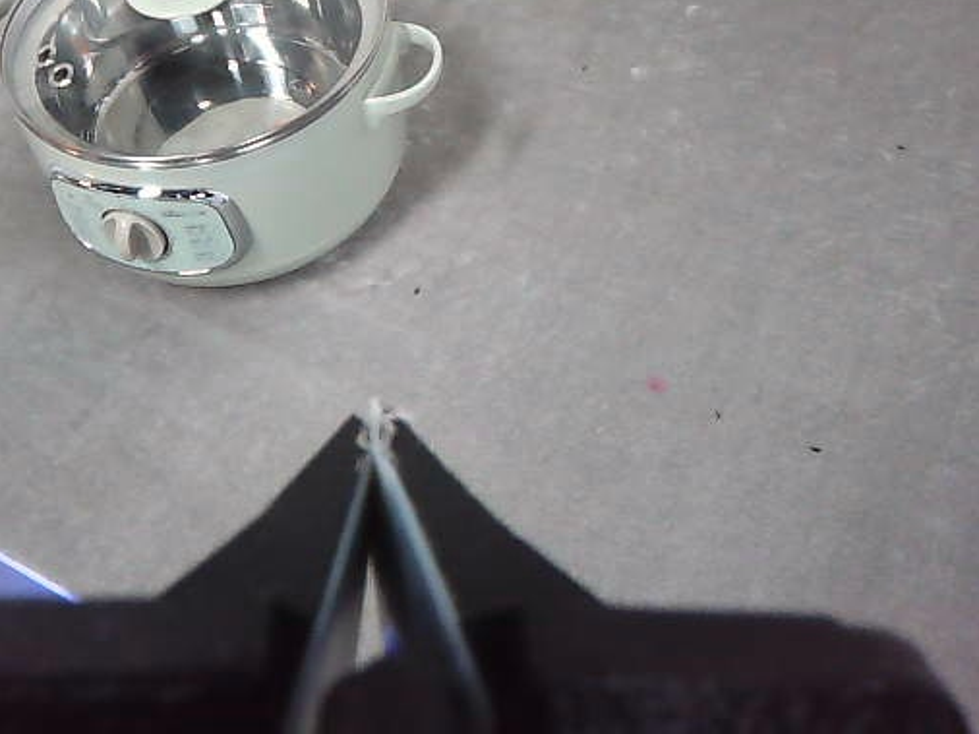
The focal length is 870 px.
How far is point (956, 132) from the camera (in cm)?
59.1
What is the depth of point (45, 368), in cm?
55.4
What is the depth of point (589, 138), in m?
0.620
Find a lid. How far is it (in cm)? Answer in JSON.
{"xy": [198, 31], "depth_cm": 60.1}
